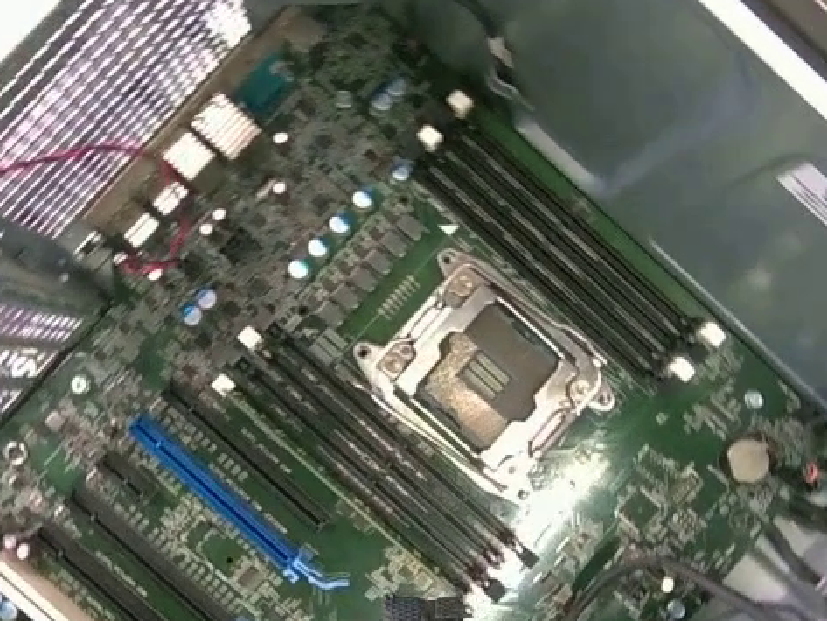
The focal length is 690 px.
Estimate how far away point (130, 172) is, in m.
0.274
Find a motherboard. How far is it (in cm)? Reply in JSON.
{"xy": [383, 369], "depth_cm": 30.4}
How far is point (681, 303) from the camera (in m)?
0.315
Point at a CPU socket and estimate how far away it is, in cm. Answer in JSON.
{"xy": [481, 373], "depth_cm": 30.8}
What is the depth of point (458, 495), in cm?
30.5
